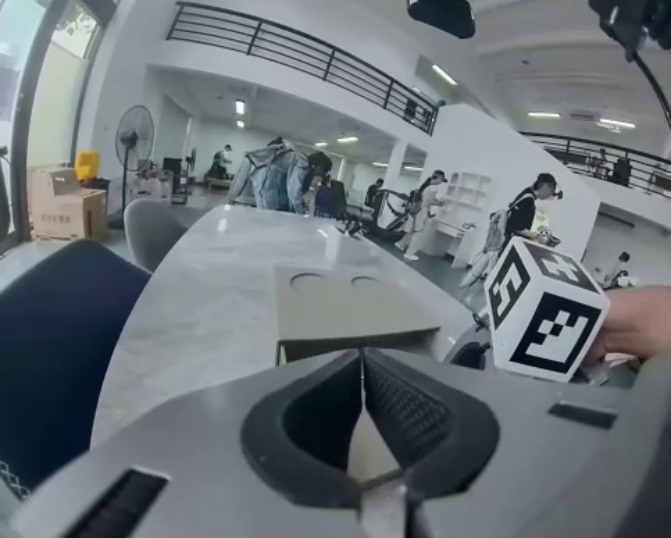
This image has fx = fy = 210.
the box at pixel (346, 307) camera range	0.3 m
